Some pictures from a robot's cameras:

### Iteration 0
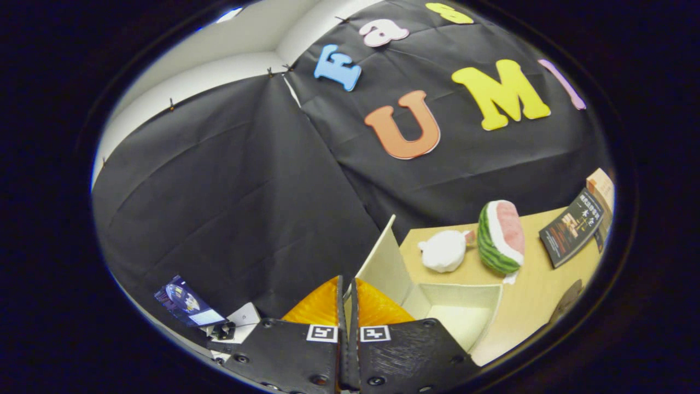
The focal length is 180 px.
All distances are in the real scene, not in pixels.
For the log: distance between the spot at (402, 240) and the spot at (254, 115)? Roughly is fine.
1.25 m.

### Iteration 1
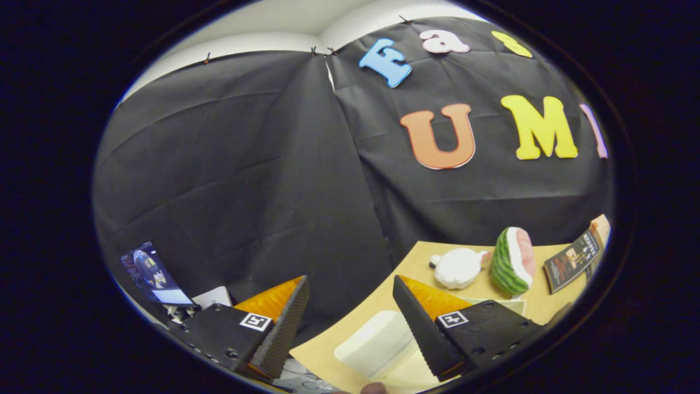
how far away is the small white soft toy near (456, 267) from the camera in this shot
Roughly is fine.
0.42 m.
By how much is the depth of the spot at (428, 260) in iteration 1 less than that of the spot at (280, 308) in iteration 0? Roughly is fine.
0.14 m.
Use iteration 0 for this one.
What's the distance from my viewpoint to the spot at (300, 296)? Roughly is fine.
0.84 m.

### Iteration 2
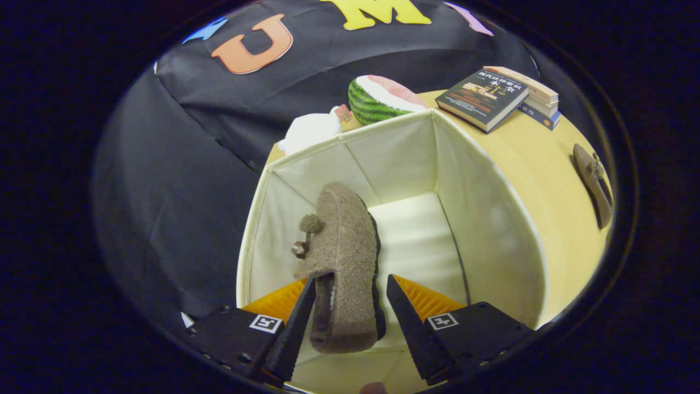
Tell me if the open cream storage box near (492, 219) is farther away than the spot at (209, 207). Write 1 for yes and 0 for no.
0
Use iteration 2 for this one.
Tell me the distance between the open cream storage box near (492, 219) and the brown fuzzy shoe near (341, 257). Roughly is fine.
0.11 m.

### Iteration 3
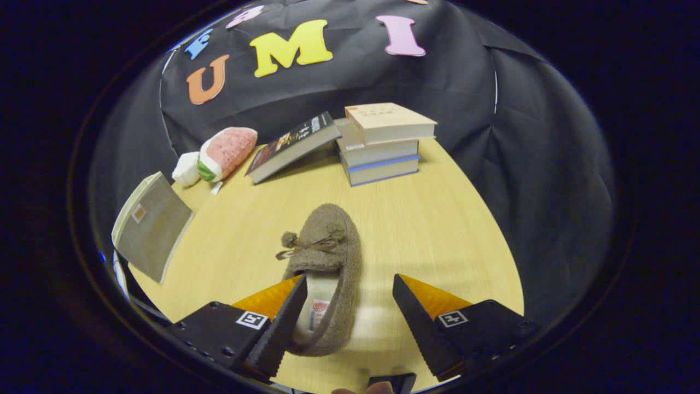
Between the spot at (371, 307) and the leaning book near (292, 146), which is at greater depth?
The leaning book near (292, 146).
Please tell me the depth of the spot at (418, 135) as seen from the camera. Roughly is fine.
0.32 m.
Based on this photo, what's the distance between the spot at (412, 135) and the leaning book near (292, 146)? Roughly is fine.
0.26 m.

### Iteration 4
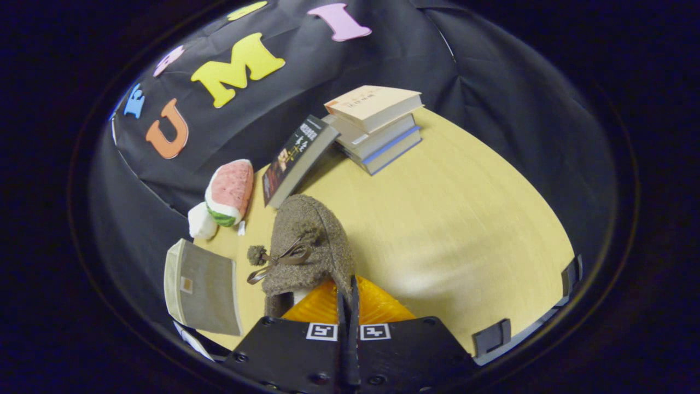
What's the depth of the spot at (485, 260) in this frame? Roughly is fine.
0.18 m.

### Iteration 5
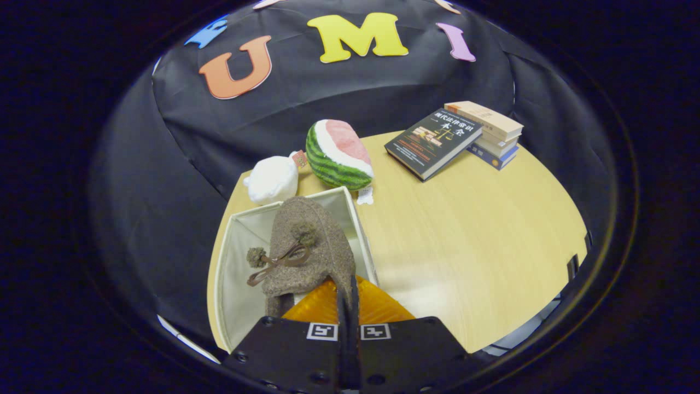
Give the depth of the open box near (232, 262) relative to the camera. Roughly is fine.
0.20 m.
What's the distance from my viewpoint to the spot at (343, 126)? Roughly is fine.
0.45 m.
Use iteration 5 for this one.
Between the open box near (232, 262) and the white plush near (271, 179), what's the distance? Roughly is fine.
0.25 m.
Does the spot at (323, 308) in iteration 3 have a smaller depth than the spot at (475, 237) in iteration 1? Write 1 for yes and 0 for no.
1
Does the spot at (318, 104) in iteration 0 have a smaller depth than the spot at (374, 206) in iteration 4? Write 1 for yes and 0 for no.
0
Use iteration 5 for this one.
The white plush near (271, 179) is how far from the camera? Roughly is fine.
0.39 m.
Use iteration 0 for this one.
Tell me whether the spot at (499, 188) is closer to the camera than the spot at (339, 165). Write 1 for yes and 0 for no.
1
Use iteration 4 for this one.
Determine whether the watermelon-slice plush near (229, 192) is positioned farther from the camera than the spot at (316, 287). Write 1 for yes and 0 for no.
1
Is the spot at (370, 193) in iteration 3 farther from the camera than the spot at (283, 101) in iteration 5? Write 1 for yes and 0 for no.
0
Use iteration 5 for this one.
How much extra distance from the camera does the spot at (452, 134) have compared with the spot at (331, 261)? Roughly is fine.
0.28 m.
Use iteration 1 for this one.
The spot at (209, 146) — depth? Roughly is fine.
0.54 m.
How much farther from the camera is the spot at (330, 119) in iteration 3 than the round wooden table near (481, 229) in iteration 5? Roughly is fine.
0.07 m.
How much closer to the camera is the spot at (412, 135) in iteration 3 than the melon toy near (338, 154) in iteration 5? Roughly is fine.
0.05 m.
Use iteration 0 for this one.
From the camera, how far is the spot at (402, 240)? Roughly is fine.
1.06 m.
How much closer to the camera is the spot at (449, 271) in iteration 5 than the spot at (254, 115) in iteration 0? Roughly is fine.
0.51 m.
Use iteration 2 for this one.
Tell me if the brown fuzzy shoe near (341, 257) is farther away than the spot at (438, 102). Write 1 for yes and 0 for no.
0
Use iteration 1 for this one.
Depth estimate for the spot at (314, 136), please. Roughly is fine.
0.79 m.
